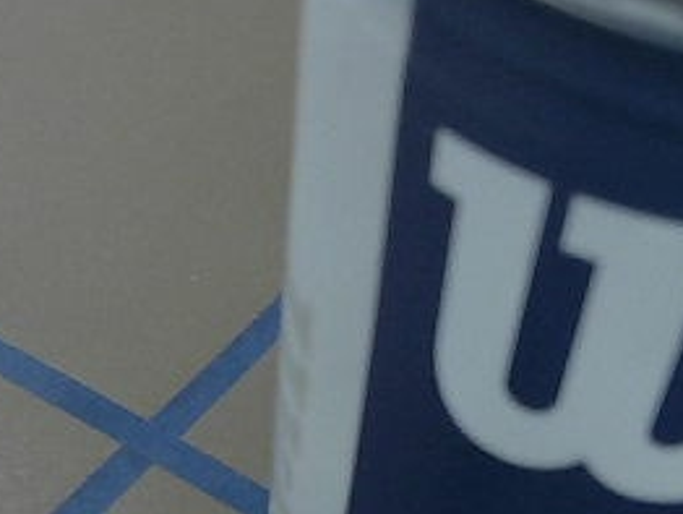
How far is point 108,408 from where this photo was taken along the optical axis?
31.8 cm

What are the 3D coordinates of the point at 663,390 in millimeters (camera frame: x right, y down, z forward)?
(30, 12, 112)

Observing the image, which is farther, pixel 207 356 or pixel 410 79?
pixel 207 356

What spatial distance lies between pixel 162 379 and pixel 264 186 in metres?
0.09

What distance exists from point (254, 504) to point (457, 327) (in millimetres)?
192

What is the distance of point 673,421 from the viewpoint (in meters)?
0.11

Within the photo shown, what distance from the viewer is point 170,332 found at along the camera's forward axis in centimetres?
34.0

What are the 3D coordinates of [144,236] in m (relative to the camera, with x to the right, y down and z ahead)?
(-0.059, -0.006, 0.369)

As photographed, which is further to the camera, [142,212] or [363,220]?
[142,212]

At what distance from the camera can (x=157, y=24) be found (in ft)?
1.50

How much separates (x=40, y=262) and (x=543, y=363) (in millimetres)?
266

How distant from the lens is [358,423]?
133mm

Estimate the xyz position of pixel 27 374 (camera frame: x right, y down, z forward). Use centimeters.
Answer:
(-8.4, 3.1, 32.4)

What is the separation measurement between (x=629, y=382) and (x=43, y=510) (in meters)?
0.21

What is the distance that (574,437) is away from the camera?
0.383 ft

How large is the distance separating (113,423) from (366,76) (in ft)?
0.71

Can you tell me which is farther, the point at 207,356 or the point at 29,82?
the point at 29,82

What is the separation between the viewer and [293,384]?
0.485 feet

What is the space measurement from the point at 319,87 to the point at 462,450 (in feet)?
0.13

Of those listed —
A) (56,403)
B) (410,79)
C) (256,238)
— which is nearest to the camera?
(410,79)

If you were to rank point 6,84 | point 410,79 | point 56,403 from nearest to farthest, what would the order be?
point 410,79 < point 56,403 < point 6,84

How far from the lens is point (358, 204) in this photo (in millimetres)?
120

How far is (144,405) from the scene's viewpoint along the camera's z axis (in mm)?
319
